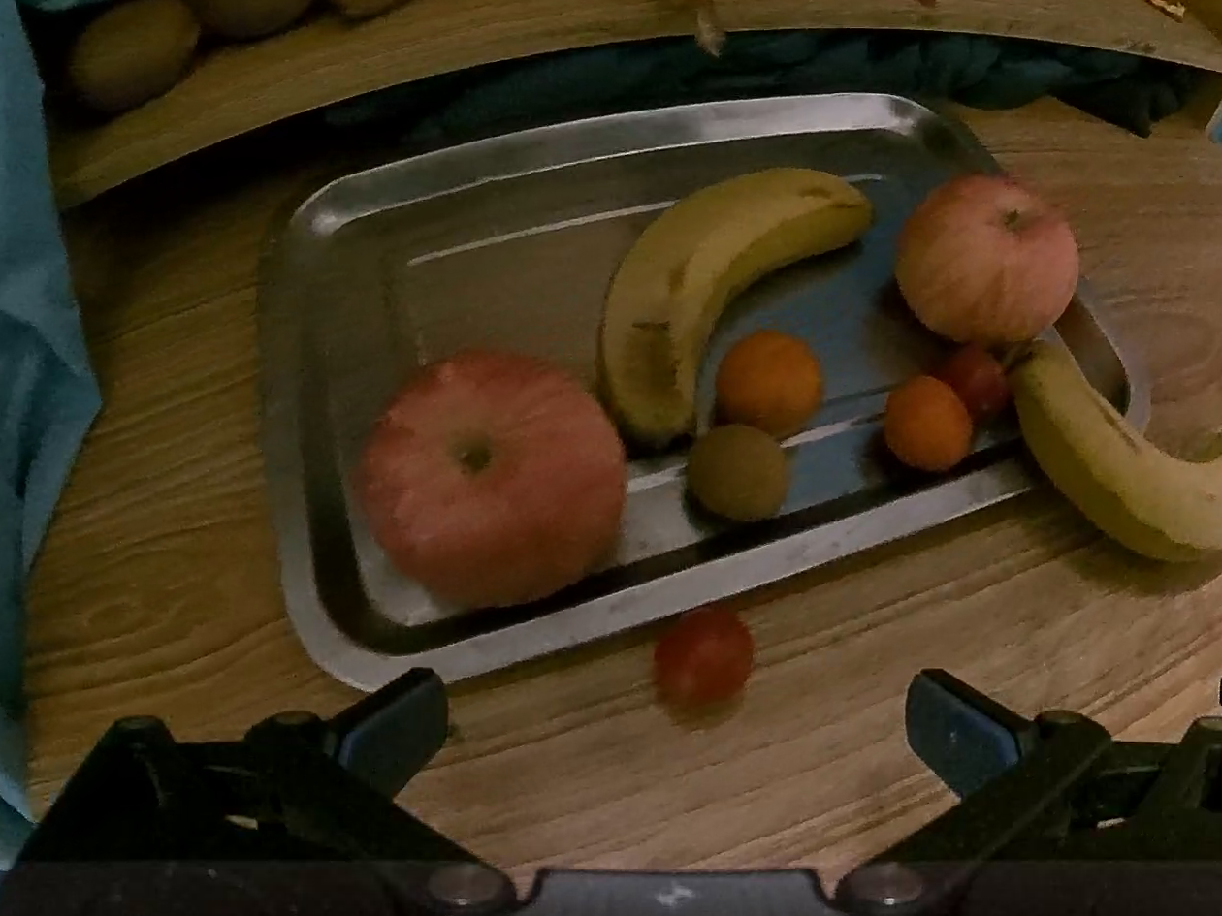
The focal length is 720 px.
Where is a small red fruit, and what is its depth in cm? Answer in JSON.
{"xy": [978, 380], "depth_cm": 21.1}
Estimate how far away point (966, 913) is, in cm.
5.1
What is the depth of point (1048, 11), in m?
0.266
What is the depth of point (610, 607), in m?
0.183
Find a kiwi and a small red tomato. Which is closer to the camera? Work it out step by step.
Kiwi: at (737, 472), depth ≈ 19.3 cm
Small red tomato: at (703, 656), depth ≈ 17.3 cm
Comparison: 17.3 < 19.3
Closer to the camera: small red tomato
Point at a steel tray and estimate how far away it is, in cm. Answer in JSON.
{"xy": [517, 218], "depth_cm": 24.5}
